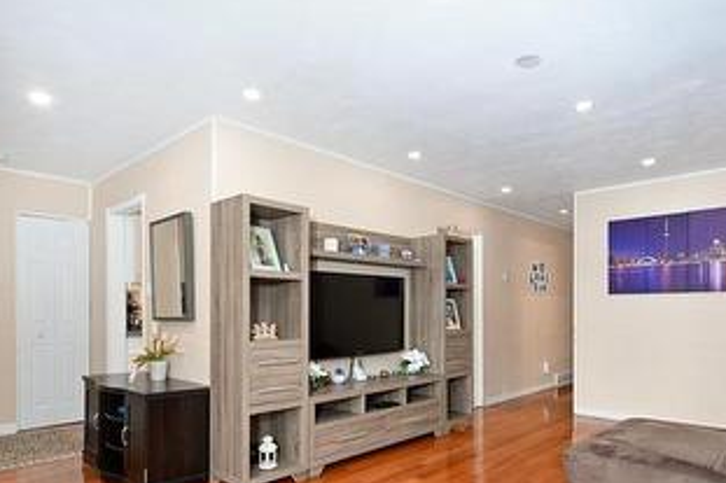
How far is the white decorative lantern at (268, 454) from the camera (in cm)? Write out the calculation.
Edges: (268, 433), (268, 471)
Actual span ≈ 25.4 cm
Apparent span = 471 - 433 = 38 px
Focal length ≈ 470 px
Depth = focal length * actual span / apparent span = 470 * 25.4 / 38 = 314.2 cm
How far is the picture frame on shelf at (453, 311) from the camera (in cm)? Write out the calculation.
Edges: (452, 297), (454, 330)
Actual span ≈ 34.0 cm
Apparent span = sqrt((454 - 452)^2 + (330 - 297)^2) = 33 px
Depth = focal length * actual span / apparent span = 470 * 34.0 / 33 = 484.2 cm
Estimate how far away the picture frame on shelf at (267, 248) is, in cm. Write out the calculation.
Edges: (267, 226), (267, 271)
Actual span ≈ 31.6 cm
Apparent span = 271 - 226 = 45 px
Depth = focal length * actual span / apparent span = 470 * 31.6 / 45 = 330.0 cm
